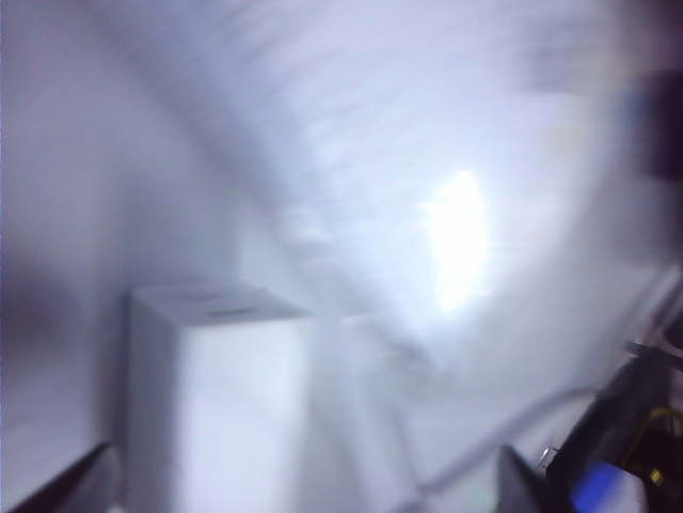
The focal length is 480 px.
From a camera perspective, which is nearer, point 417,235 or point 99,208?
point 99,208

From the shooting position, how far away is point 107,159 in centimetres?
12.2

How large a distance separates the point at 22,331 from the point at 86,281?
0.060ft

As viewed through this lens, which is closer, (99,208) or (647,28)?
(99,208)

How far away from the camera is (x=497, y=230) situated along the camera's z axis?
0.704 ft

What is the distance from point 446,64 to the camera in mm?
170

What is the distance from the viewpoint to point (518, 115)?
202 mm

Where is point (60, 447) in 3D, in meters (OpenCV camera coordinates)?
(-0.078, 0.051, 0.130)

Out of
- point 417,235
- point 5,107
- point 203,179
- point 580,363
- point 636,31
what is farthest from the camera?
point 580,363

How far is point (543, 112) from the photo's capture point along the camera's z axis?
0.702 feet

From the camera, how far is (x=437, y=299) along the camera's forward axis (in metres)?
0.20

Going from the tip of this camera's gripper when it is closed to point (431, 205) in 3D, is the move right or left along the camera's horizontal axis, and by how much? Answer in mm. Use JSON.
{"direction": "right", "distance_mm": 40}

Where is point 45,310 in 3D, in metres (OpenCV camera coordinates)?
(-0.076, 0.013, 0.122)

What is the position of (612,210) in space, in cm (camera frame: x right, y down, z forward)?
(16.2, -2.9, 30.1)

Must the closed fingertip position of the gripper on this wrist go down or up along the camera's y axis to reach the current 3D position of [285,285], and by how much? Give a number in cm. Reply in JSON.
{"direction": "up", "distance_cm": 2.8}

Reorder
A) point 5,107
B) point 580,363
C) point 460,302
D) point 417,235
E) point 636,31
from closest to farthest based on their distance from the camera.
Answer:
point 5,107 → point 417,235 → point 460,302 → point 636,31 → point 580,363

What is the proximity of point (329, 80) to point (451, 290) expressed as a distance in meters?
0.10

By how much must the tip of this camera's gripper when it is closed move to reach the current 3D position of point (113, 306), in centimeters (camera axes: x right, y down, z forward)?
(-5.5, -2.5, 3.6)

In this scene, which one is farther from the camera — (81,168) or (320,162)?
(320,162)

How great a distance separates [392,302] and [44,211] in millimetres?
117

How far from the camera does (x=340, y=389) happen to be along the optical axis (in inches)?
7.44

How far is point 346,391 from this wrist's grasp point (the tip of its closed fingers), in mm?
97

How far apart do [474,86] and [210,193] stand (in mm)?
106

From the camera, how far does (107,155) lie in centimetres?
12.2

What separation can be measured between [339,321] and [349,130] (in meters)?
0.07

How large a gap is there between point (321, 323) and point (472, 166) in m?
0.09

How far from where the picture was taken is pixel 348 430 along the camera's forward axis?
0.642ft
